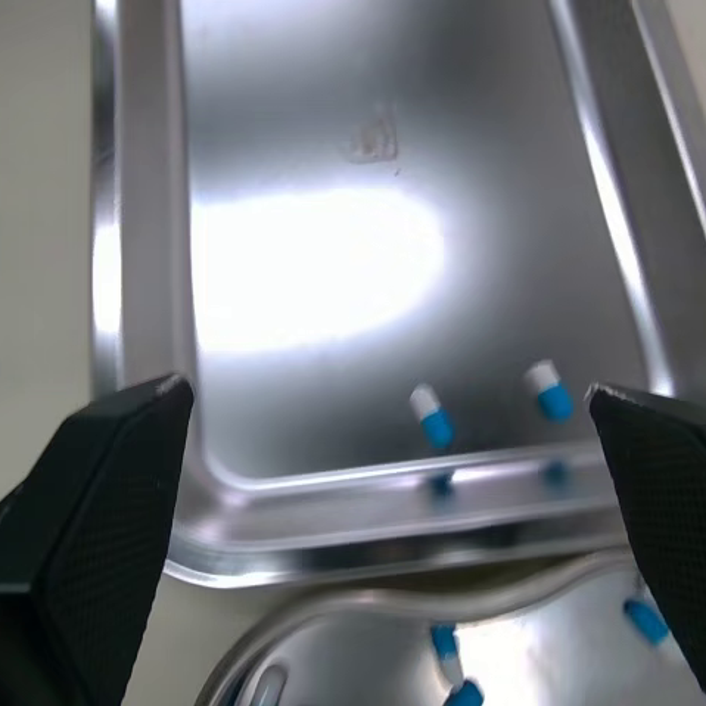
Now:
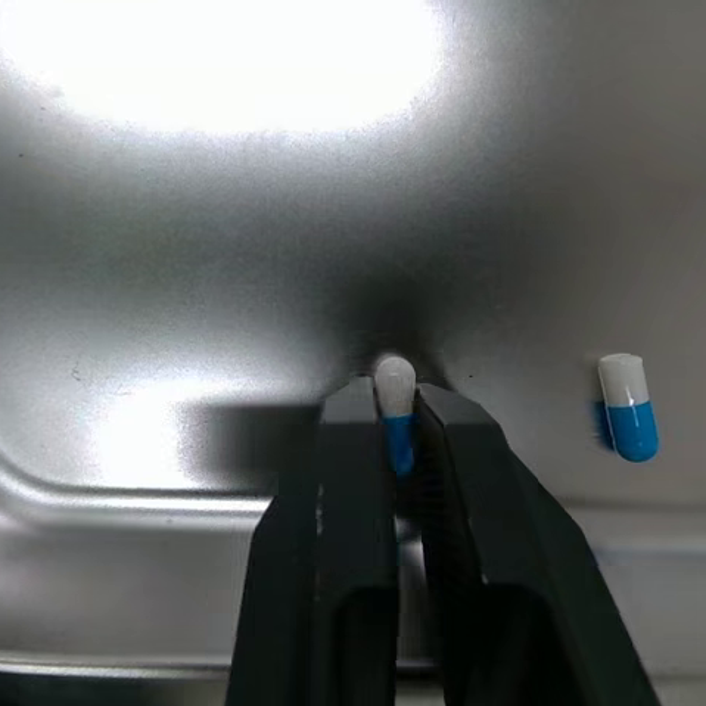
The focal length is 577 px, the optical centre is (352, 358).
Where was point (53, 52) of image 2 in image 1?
[238, 270]
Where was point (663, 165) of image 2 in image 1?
[545, 274]
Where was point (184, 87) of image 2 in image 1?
[301, 276]
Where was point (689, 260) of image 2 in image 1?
[572, 317]
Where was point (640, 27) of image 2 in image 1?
[516, 214]
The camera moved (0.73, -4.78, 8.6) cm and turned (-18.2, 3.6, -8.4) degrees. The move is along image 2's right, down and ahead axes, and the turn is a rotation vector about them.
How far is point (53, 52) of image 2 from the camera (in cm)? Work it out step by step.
Match in image 1: (238, 270)
Lens distortion: small
With the camera's turn undone = (238, 270) rotated by (18.2, -3.6, 8.4) degrees = (215, 42)
Disparity in x = 215 - 53 = 162 px
Pixels from centre = 215 - 352 = -137 px
Depth = (focal length * move right - pixels from centre * move ahead) / disparity = (577 * 0.73 - (-137) * 8.6) / 162 = (421.21 - (-1178.2)) / 162 = 1599.41 / 162 = 9.9 cm
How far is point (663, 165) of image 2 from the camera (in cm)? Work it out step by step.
Match in image 1: (545, 274)
Lens distortion: small
With the camera's turn undone = (545, 274) rotated by (18.2, -3.6, 8.4) degrees = (547, 106)
Disparity in x = 547 - 663 = -116 px
Pixels from centre = 547 - 352 = 195 px
Depth = (focal length * move right - pixels from centre * move ahead) / disparity = (577 * 0.73 - 195 * 8.6) / (-116) = (421.21 - 1677) / (-116) = -1255.79 / (-116) = 10.8 cm
